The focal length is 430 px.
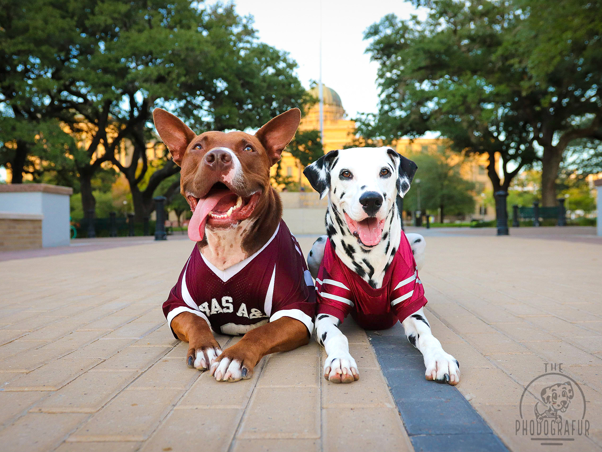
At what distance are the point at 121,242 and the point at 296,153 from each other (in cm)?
1185

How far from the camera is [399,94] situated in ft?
86.4

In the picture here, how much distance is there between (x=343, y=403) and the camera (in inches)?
75.5

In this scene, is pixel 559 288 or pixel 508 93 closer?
pixel 559 288

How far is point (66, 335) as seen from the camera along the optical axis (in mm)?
3195

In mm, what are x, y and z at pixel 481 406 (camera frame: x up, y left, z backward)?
(-781, -783, -1858)

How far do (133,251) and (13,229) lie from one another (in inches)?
136

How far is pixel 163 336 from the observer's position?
3.12 m

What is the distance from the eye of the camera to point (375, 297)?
2787 millimetres

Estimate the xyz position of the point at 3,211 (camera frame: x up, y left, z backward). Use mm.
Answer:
(433, 8671, -12516)

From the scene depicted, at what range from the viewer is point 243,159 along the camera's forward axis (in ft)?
8.95

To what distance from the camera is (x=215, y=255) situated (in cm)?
271

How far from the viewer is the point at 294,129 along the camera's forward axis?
3.09 meters

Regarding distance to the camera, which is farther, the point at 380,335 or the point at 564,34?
the point at 564,34

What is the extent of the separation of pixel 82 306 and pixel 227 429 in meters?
3.17

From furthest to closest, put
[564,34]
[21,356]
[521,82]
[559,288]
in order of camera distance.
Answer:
[521,82] → [564,34] → [559,288] → [21,356]

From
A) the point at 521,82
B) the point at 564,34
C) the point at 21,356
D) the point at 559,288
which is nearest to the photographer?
the point at 21,356

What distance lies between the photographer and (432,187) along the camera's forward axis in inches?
1854

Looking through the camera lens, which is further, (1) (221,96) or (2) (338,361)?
(1) (221,96)

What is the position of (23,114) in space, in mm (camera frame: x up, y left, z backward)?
(5356, 13386, -20719)

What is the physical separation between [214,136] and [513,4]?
17516 mm

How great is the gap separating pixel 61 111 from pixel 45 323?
23.6 m

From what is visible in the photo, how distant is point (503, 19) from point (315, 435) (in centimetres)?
2790
